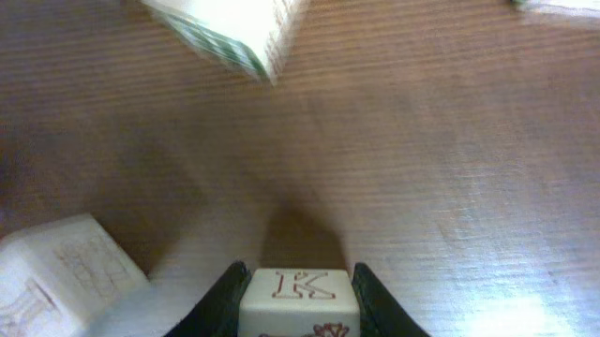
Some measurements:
Estimate the straight-line distance from the gripper tips to the cube at pixel <298, 300>. -> I estimate 0.7 in.
